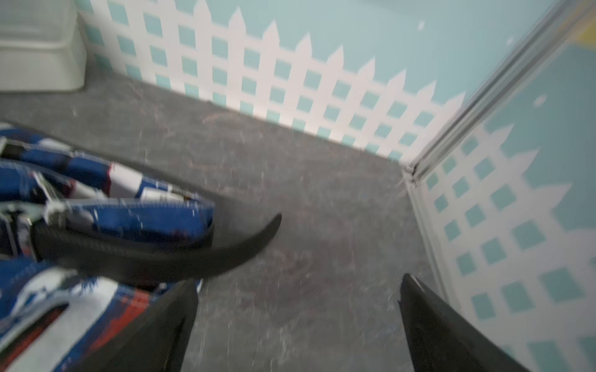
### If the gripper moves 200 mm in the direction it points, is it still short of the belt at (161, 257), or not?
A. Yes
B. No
B.

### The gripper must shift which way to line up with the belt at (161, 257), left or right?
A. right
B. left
B.

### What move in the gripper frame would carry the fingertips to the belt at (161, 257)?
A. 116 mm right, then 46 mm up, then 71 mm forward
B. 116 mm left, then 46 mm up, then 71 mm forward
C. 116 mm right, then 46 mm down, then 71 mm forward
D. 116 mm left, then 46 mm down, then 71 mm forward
D.

